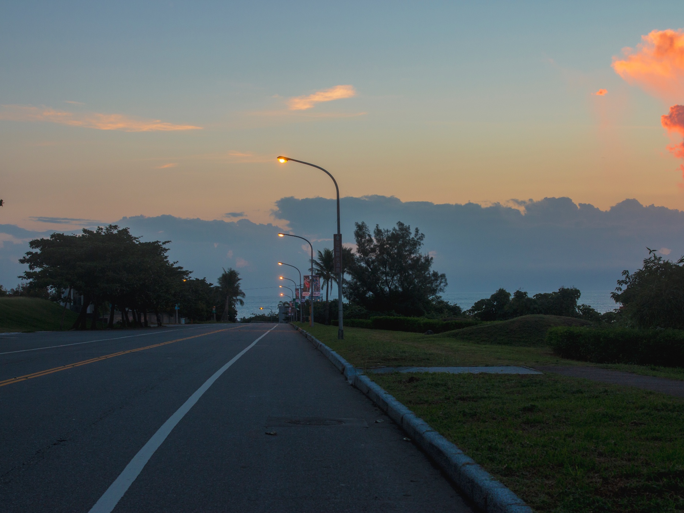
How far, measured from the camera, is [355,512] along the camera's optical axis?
4233 mm

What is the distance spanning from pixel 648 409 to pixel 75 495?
6218 millimetres

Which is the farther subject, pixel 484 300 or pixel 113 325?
pixel 113 325

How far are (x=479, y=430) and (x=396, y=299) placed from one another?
6643 cm

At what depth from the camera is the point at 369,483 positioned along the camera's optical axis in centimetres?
495

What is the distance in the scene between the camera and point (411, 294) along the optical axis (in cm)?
7144

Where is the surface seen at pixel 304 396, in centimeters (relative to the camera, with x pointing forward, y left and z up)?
(973, 64, -238)

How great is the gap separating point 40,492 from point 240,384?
642 centimetres

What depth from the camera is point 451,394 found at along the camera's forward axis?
27.8 feet

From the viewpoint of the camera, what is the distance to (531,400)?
786 cm

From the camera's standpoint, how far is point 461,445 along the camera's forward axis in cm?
546

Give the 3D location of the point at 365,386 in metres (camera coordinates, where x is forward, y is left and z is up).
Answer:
(10.10, -0.42, -2.30)

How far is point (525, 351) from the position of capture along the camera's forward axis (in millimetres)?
21837

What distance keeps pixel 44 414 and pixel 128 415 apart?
1.15 metres

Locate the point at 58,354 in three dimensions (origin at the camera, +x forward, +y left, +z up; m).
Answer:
(17.77, 8.74, -3.02)

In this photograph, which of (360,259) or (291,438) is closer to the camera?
(291,438)

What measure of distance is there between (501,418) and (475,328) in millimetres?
24908

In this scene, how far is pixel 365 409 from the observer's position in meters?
8.47

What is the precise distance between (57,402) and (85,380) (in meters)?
2.62

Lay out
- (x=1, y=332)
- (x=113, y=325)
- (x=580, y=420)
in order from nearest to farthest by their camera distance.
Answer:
(x=580, y=420), (x=1, y=332), (x=113, y=325)

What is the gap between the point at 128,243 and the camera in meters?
52.3

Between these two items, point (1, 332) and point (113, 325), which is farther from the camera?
point (113, 325)

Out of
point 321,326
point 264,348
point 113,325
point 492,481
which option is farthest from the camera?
point 113,325
